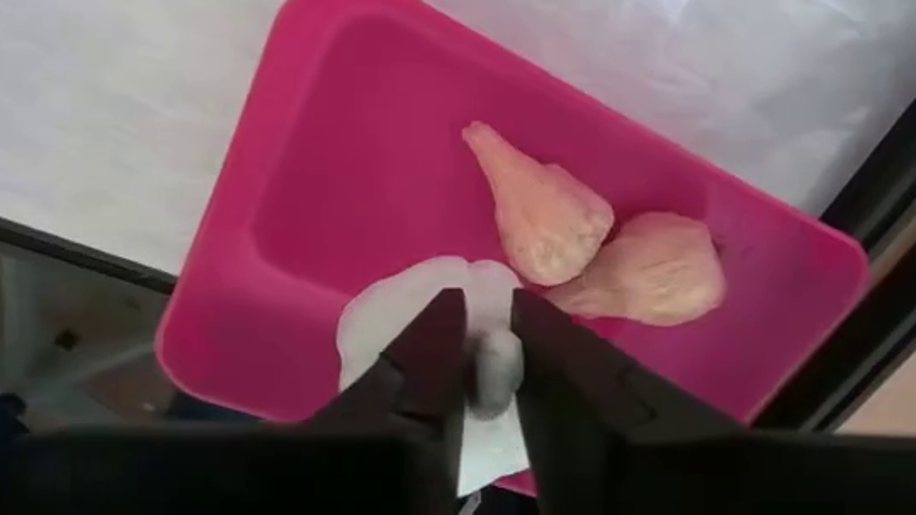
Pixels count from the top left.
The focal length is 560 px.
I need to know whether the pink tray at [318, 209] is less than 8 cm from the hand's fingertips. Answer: no
